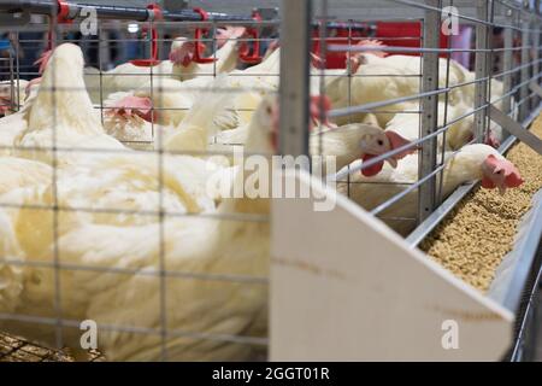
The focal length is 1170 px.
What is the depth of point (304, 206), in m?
1.12
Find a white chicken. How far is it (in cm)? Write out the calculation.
Pixel: (407, 175)
Endpoints: (337, 189), (513, 165)
Apparent size = sqrt((513 - 337)**2 + (189 - 165)**2) = 178 px
Physical size ~ 26.0 cm
Depth = focal length * physical size / apparent size = 1170 * 26.0 / 178 = 170.9 cm
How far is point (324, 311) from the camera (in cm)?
112.3
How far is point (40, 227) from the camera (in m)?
1.32
